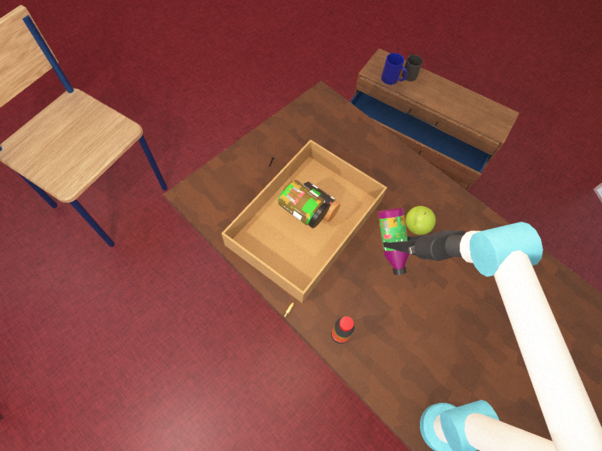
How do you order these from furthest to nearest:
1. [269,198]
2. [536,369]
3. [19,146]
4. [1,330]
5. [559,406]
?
[1,330] > [19,146] > [269,198] > [536,369] > [559,406]

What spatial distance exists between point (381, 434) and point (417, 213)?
1039mm

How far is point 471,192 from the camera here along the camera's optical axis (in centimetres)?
220.9

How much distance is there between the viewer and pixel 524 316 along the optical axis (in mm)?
615

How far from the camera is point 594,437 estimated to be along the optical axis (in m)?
0.506

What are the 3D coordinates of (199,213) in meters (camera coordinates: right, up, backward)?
(-0.284, 0.035, -1.160)

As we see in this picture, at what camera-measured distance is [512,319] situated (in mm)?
632

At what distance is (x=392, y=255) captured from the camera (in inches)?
37.66

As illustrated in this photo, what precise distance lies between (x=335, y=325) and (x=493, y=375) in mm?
405

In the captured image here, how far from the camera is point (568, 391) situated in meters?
0.539

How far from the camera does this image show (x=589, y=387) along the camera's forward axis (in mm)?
993

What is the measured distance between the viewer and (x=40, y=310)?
1.837 meters

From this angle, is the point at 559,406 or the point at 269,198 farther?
the point at 269,198

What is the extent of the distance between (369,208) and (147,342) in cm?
122.1

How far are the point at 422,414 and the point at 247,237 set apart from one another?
1.996 ft

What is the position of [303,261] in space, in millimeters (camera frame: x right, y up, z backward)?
(7, -97, -1104)

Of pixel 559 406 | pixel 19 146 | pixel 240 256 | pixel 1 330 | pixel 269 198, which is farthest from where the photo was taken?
pixel 1 330

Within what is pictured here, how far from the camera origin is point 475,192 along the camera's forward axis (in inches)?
87.00

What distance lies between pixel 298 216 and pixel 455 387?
1.822 ft

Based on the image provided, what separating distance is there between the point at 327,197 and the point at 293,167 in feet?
0.494

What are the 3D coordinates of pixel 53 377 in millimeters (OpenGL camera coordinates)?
(-1022, -628, -1717)

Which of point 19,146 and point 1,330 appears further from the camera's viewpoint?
point 1,330

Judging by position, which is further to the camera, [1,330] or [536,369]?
[1,330]
